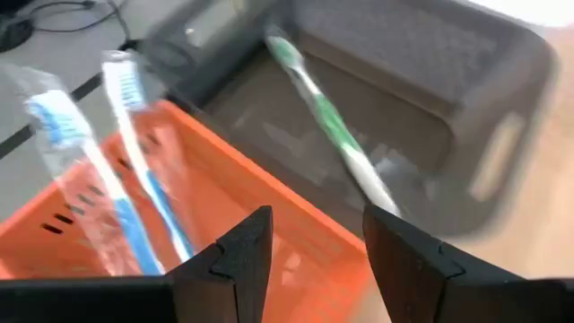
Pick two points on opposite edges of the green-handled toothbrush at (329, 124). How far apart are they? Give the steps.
True size ≈ 1.6 cm
Edges: (322, 129), (341, 117)
Size in the image = √((341 - 322)² + (129 - 117)²) = 22 px
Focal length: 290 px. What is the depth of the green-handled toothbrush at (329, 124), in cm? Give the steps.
Distance = focal length × true size / size in the image = 290 × 1.6 / 22 = 21.1 cm
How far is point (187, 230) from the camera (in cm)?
15.7
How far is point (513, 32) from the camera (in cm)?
16.2
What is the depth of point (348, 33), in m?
0.235
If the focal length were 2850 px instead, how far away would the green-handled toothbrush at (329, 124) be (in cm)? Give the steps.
Distance = focal length × true size / size in the image = 2850 × 1.6 / 22 = 207.3 cm
